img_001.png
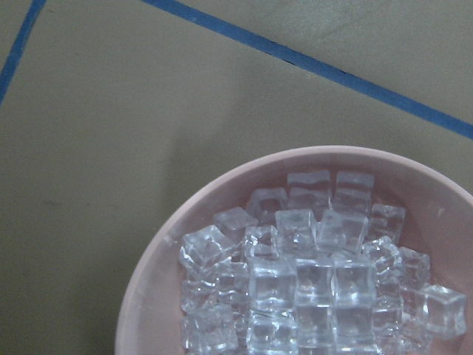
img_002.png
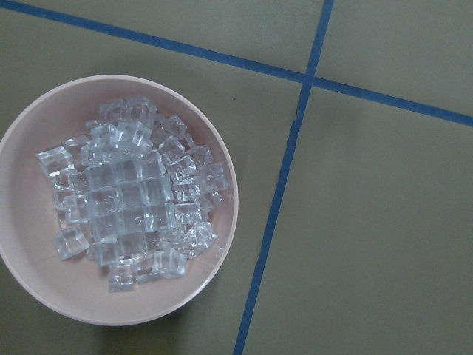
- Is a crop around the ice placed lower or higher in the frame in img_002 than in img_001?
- higher
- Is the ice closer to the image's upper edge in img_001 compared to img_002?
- no
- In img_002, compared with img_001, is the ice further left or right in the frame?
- left
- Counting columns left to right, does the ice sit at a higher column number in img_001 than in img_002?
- yes
